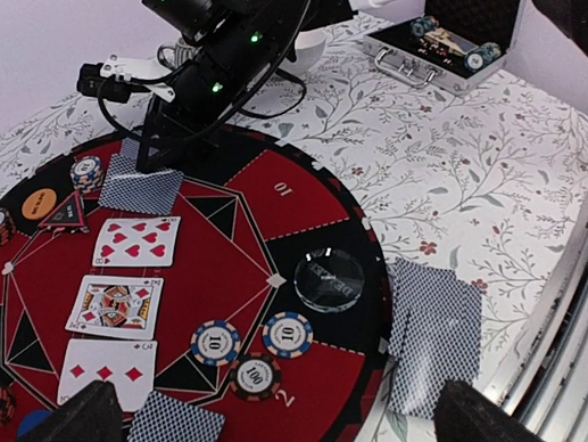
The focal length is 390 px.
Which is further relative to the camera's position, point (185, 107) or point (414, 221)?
point (414, 221)

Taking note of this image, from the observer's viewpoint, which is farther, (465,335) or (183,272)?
(183,272)

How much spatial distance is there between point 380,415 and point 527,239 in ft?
0.81

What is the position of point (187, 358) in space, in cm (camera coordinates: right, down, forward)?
(-8.4, 10.9, 28.7)

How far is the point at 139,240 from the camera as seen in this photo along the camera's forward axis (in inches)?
14.04

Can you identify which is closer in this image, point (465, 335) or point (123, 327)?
point (465, 335)

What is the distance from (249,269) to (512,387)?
0.840ft

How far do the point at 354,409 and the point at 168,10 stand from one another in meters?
0.34

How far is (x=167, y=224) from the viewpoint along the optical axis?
1.217 ft

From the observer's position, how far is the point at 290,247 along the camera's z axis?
36.0 cm

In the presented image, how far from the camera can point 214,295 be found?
1.070 feet

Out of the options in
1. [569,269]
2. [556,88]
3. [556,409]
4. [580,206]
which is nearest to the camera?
[556,409]

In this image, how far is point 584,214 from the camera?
388 mm

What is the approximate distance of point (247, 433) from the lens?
24.9 cm

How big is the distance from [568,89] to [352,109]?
1.522 ft

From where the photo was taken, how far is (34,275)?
332 mm

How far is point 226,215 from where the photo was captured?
385 millimetres

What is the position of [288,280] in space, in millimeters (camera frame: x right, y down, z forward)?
(-5, 52, 335)

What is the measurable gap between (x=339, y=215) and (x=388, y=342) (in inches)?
5.45

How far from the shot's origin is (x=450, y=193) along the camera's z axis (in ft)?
1.34

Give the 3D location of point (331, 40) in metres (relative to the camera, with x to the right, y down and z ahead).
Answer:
(0.073, -0.335, 0.669)

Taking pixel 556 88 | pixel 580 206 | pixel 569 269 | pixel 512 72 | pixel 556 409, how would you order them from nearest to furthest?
pixel 556 409 < pixel 569 269 < pixel 580 206 < pixel 556 88 < pixel 512 72

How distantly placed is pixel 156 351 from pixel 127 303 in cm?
5.4
